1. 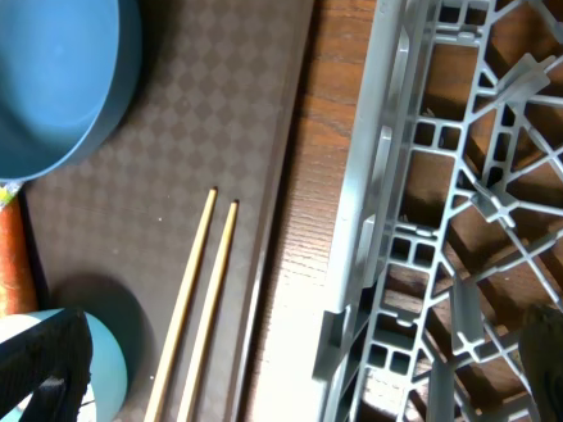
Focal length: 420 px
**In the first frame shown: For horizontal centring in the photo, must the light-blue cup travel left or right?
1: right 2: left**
1

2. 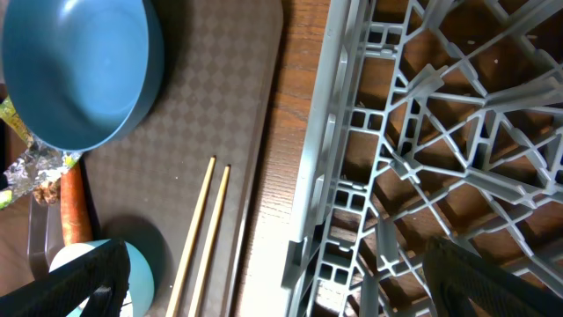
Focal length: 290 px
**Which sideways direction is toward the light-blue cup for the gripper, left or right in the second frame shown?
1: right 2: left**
2

